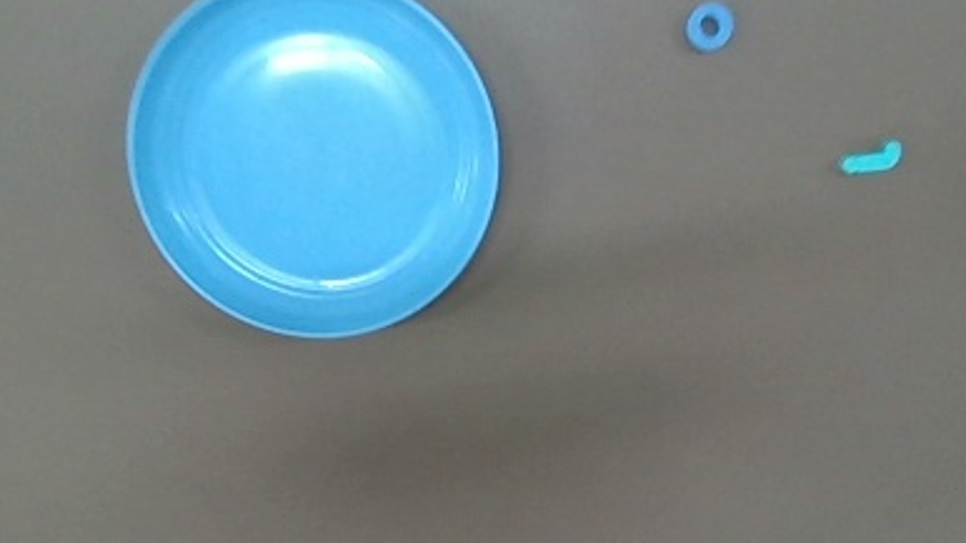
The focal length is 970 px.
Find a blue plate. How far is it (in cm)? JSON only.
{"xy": [314, 141], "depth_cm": 53.2}
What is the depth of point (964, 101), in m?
0.543
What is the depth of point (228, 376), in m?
0.574
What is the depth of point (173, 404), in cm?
57.8
